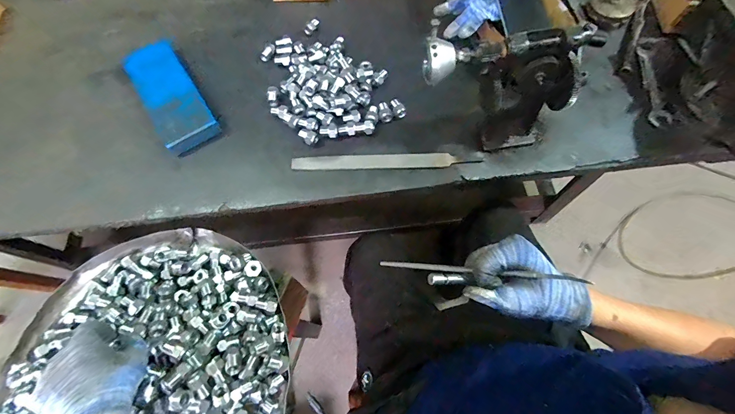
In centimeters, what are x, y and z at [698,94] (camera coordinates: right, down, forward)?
(52.4, -17.7, 52.1)

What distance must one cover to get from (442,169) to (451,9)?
0.317 m

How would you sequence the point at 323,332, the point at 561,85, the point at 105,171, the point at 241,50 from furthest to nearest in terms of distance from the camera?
the point at 323,332 > the point at 241,50 > the point at 105,171 > the point at 561,85

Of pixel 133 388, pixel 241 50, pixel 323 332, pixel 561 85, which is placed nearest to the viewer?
pixel 133 388

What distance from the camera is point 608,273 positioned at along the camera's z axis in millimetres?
1093

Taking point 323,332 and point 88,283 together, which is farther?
point 323,332

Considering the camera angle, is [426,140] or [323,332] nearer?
[426,140]

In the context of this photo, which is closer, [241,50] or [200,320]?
[200,320]

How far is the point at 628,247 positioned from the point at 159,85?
1.318 m

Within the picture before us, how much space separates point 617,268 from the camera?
108.1 cm

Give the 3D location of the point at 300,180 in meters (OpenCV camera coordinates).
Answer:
(-0.107, -0.042, 0.526)

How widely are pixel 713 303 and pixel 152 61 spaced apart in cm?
157.0

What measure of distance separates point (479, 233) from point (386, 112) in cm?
32.4

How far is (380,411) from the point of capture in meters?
0.488

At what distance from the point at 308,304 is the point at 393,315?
526 millimetres

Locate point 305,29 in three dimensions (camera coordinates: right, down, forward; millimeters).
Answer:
(-122, -348, 648)

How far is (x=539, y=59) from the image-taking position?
0.413 m

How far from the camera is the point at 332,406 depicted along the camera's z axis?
90.1 cm

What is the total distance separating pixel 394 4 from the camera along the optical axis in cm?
67.9

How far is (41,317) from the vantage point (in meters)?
0.485

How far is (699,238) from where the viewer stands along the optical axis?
3.177 ft

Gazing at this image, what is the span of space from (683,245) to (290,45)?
4.004 ft

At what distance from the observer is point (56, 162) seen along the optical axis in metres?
0.593
